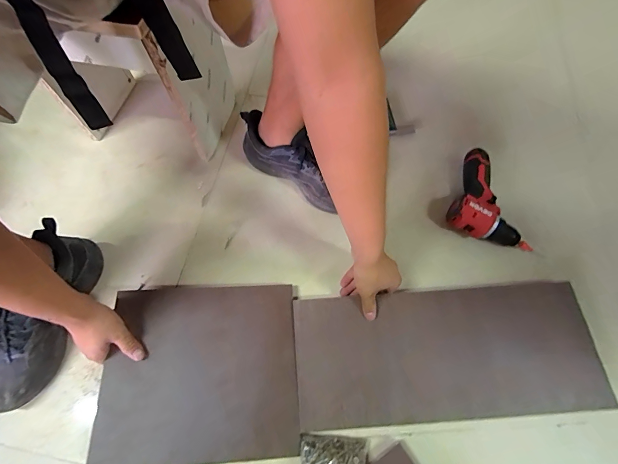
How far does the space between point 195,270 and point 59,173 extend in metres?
0.436

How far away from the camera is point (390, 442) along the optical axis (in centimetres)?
50.1

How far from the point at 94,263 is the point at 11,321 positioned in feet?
0.489

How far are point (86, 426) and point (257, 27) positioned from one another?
67.6 cm

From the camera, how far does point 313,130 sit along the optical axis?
34.1 cm

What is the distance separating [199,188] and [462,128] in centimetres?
91.4

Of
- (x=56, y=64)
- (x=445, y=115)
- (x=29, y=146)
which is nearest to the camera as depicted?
(x=56, y=64)

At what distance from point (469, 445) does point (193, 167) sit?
72.6 centimetres

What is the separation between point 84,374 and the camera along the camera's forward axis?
543 mm

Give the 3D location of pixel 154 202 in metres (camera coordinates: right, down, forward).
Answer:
(-0.335, -0.063, 0.700)

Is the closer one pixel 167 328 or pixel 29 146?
pixel 167 328

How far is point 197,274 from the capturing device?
24.32 inches

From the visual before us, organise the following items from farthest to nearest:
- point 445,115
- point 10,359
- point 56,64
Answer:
point 445,115 → point 10,359 → point 56,64

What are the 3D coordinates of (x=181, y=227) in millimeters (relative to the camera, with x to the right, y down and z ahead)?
(-266, -9, 670)

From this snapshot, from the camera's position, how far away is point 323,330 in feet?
1.819

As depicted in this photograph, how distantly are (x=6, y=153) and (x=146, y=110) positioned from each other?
0.335 m

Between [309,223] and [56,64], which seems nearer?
[56,64]

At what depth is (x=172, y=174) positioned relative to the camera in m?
0.722

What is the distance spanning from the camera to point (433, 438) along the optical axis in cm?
50.3

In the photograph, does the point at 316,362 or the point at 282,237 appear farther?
the point at 282,237

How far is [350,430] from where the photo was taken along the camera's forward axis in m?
0.492

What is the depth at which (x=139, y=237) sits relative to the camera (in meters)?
0.665

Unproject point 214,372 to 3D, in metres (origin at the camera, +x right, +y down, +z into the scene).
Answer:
(-0.154, 0.229, 0.525)
